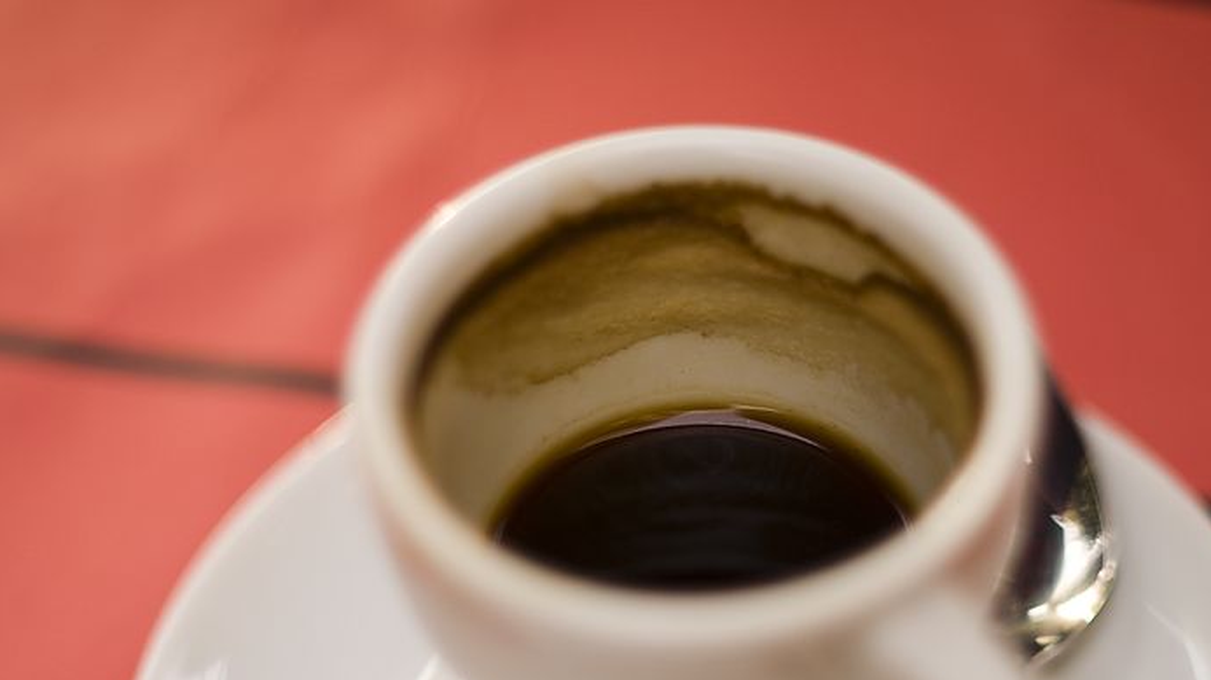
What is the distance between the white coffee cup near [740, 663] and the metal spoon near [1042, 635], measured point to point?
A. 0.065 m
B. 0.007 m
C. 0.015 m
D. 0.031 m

A

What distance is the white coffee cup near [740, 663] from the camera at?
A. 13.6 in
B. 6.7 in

B

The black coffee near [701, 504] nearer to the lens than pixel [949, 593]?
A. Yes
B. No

B

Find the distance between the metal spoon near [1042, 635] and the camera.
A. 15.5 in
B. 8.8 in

B

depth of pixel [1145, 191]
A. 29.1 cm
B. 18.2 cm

A

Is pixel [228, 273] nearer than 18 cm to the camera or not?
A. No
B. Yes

A

